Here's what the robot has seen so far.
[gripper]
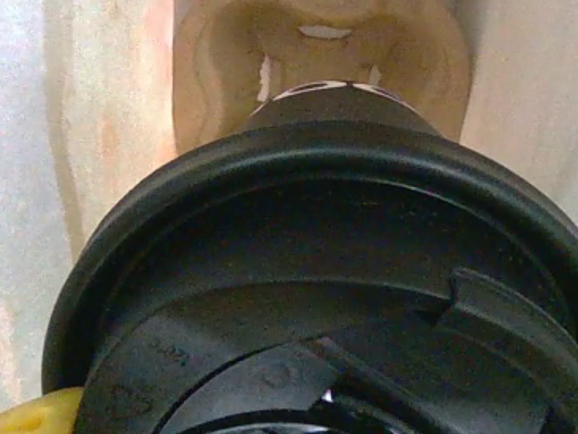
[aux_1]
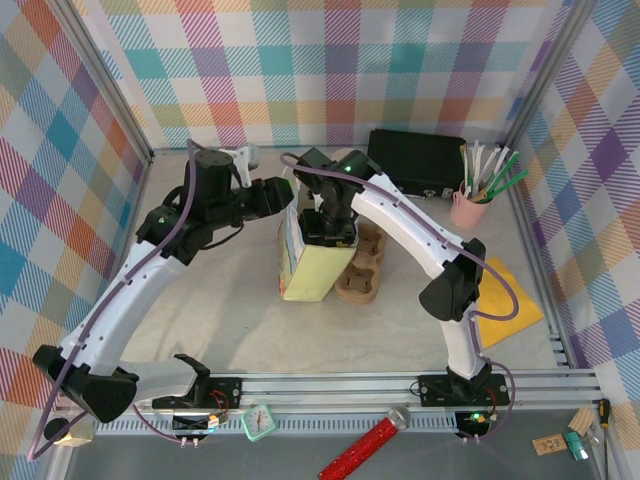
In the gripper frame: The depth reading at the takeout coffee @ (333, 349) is 6.9 cm.
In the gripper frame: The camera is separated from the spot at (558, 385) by 6.9 cm.
